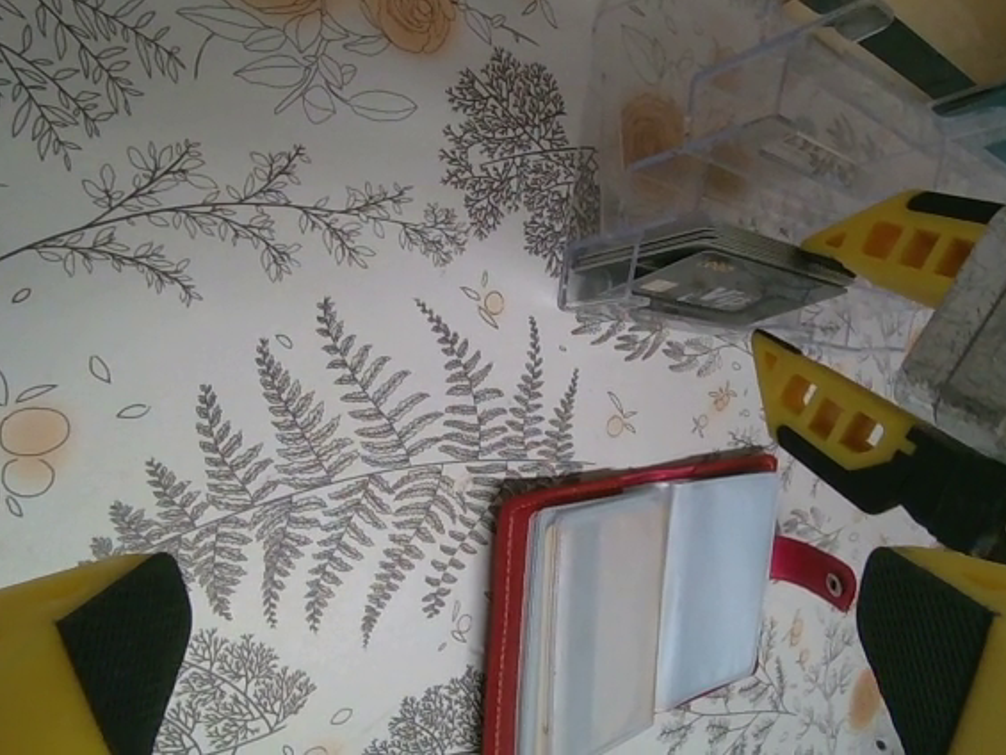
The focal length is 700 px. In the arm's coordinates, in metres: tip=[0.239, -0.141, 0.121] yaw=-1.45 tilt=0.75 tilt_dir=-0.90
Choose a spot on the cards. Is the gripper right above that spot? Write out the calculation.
Cards: at (698, 273)
Where the gripper would land: (258, 438)
Error right in the picture: about 0.124 m
Error up in the picture: about 0.039 m
Picture right, in the arm's axes = (cos(yaw), sin(yaw)) = (cos(-1.45), sin(-1.45)) = (0.121, -0.993)
Picture up, in the arm's axes = (-sin(yaw), cos(yaw)) = (0.993, 0.121)
Move = error right * picture right + error up * picture up = 0.124 * (0.121, -0.993) + 0.039 * (0.993, 0.121) = (0.054, -0.118) m
Target = tip + move = (0.239, -0.141) + (0.054, -0.118) = (0.293, -0.259) m
Distance to move = sqrt(0.054^2 + (-0.118)^2) = 0.130 m
Lined up (within 0.02 m)? 0.130 >= 0.02, so no
